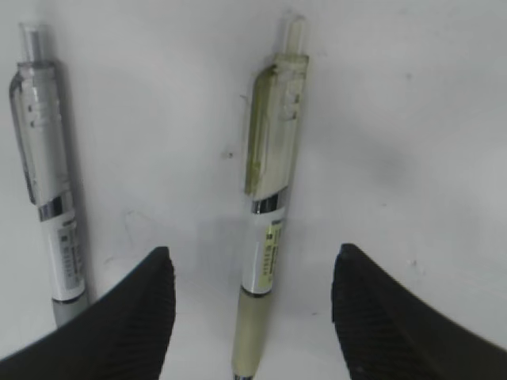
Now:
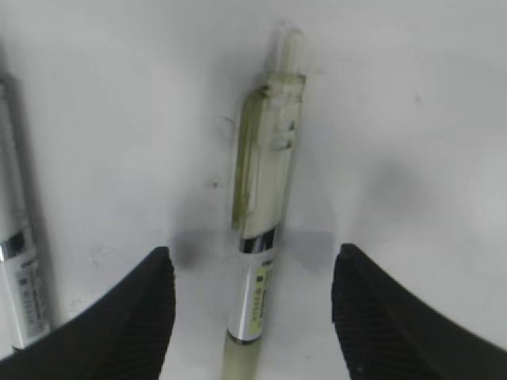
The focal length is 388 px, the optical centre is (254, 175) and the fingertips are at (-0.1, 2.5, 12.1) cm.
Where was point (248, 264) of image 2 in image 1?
[259, 223]
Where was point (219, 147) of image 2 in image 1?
[233, 121]
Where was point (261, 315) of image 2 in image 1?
[271, 270]
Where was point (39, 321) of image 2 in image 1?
[76, 275]
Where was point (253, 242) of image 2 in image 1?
[264, 203]
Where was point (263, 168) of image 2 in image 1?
[272, 137]
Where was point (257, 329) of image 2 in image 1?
[267, 283]
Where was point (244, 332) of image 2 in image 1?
[256, 286]
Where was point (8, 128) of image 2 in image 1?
[55, 104]
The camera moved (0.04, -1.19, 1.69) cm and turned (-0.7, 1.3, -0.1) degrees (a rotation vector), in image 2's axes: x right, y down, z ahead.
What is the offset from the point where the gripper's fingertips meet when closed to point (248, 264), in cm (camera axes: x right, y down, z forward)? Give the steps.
Match in image 1: (259, 223)
Lens distortion: small
Corrected for the turn = (259, 223) rotated by (0.7, -1.3, 0.1) degrees = (250, 218)
Shift in y = 218 - 264 = -46 px
Pixels from centre = 218 - 175 = 43 px
Depth = (focal length · move down - pixels from centre · move ahead) / shift = (388 · (-1.19) - 43 · 1.69) / (-46) = (-461.72 - 72.67) / (-46) = -534.39 / (-46) = 11.6 cm
Right of the camera = (x - centre x) · depth / focal length = (248 - 254) · 11.6 / 388 = -0.2 cm
Down from the camera = (y - centre y) · depth / focal length = (264 - 175) · 11.6 / 388 = 2.7 cm
From the fingertips = (right, down, depth) - fingertips = (-0.2, 2.7, 11.6) - (-0.1, 2.5, 12.1) = (-0.1, 0.2, -0.5) cm
Between the fingers? yes
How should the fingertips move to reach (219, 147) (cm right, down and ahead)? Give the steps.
Match in image 1: (233, 121)
Lens distortion: small
Corrected for the turn = (233, 121) rotated by (0.7, -1.3, 0.1) degrees = (224, 116)
Shift in y = 116 - 147 = -31 px
Pixels from centre = 116 - 175 = -59 px
Depth = (focal length · move down - pixels from centre · move ahead) / shift = (388 · (-1.19) - (-59) · 1.69) / (-31) = (-461.72 - (-99.71)) / (-31) = -362.01 / (-31) = 11.7 cm
Right of the camera = (x - centre x) · depth / focal length = (219 - 254) · 11.7 / 388 = -1.1 cm
Down from the camera = (y - centre y) · depth / focal length = (147 - 175) · 11.7 / 388 = -0.8 cm
From the fingertips = (right, down, depth) - fingertips = (-1.1, -0.8, 11.7) - (-0.1, 2.5, 12.1) = (-1.0, -3.3, -0.4) cm
Between the fingers? no
